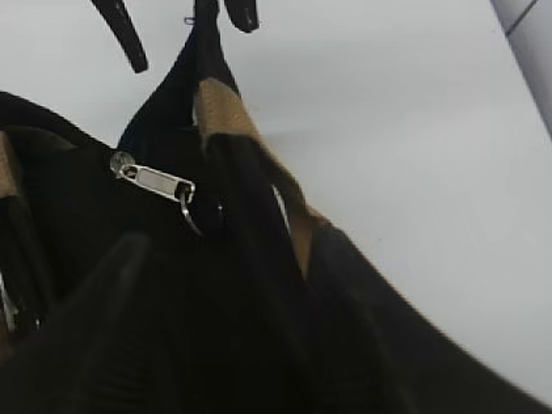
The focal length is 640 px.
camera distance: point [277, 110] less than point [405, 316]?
no
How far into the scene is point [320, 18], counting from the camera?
approximately 508 mm
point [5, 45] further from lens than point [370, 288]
yes
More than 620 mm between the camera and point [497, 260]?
no
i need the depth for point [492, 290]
approximately 444 mm
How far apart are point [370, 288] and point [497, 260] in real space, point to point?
approximately 380 mm
